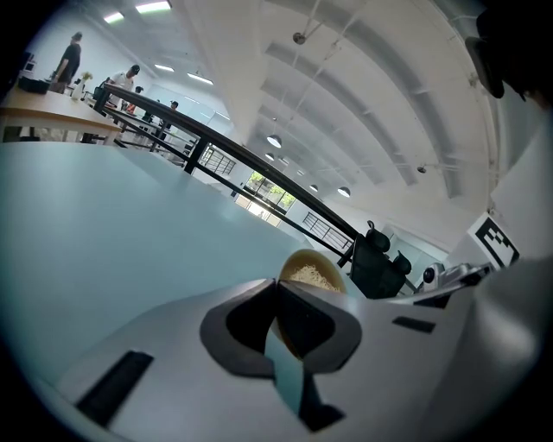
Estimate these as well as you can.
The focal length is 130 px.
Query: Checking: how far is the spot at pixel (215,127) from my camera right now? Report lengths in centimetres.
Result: 419 centimeters
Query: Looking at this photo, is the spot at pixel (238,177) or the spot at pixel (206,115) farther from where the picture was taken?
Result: The spot at pixel (238,177)
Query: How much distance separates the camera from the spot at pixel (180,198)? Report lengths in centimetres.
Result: 31 centimeters
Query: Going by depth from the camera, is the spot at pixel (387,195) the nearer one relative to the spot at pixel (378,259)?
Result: Nope
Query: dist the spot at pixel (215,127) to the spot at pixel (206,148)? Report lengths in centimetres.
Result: 502 centimeters
